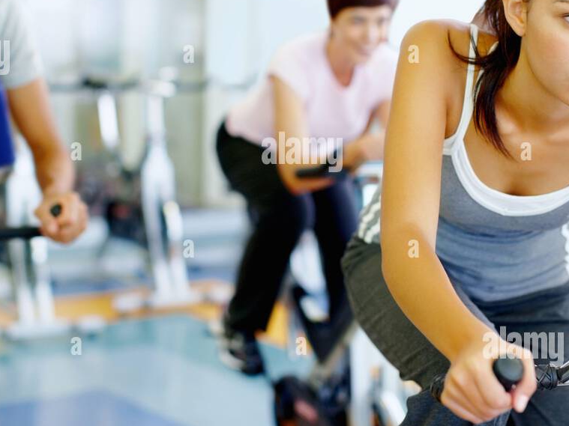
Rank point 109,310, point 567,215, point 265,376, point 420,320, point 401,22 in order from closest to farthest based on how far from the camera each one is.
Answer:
point 420,320, point 567,215, point 401,22, point 265,376, point 109,310

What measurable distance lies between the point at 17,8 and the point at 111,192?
2633mm

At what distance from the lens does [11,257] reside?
4286 millimetres

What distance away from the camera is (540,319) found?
1.71m

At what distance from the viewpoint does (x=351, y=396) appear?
248 cm

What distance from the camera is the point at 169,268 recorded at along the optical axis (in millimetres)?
4793

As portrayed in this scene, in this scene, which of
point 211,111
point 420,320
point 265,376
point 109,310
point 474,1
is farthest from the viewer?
point 211,111

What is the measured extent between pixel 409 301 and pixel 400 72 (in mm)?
346

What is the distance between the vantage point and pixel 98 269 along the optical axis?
5.14 meters

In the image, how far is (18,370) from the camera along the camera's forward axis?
12.4ft

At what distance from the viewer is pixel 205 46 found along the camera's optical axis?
647 cm

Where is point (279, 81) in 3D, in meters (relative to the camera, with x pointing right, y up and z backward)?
(-0.02, 0.38, -2.90)

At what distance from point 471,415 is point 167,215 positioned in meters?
3.56

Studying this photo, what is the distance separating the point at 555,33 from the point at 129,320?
11.4 feet

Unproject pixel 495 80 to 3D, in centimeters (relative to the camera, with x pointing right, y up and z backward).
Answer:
(32, 20, -150)

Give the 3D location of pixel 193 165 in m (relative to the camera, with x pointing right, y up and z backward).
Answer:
(-0.60, 0.32, -6.63)

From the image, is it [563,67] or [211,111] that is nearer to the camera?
[563,67]

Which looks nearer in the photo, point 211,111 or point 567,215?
point 567,215

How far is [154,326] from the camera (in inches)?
177

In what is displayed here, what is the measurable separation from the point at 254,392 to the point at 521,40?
87.8 inches

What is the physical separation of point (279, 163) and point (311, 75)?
0.90ft

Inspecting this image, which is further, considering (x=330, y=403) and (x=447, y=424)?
(x=330, y=403)

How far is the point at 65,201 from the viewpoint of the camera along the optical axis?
83.3 inches
